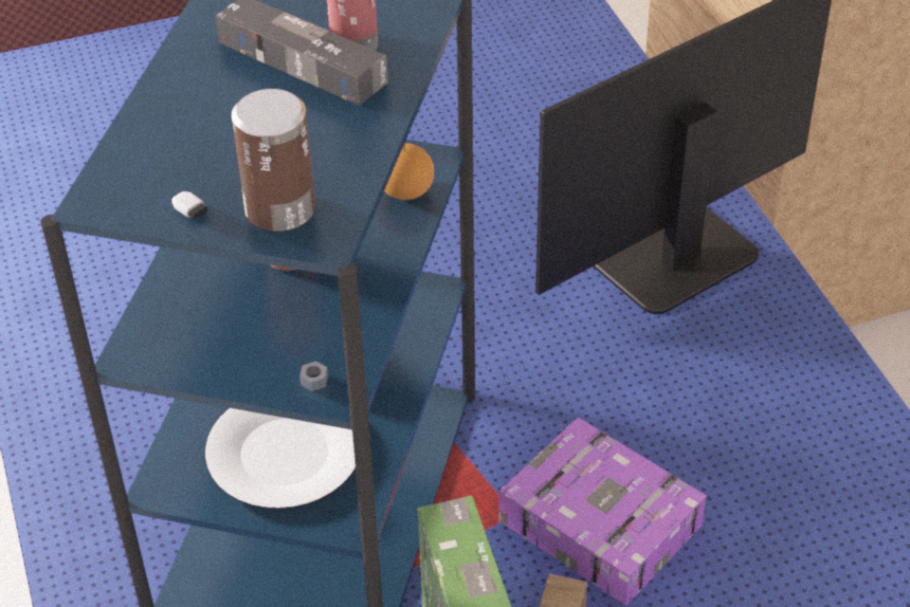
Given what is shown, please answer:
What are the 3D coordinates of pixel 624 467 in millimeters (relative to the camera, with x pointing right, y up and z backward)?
(215, -208, -2092)

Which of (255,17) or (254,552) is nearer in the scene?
(255,17)

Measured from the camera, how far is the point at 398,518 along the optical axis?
210.4 cm

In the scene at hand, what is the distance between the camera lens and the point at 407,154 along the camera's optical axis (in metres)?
1.86

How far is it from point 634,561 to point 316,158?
2.254ft

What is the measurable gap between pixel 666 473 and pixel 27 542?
819 millimetres

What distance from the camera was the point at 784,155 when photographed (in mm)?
2481

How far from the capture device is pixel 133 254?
2484 millimetres

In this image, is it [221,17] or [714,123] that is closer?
[221,17]

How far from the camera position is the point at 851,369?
2293mm

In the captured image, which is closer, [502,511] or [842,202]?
[502,511]

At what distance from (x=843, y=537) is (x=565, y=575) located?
0.36 metres

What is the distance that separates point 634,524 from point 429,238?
18.24 inches

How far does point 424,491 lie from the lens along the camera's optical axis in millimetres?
2134

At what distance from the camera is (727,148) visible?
237.6 centimetres

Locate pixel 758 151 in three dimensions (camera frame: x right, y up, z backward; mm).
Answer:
(449, 225, -2431)

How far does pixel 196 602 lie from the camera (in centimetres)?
201.6
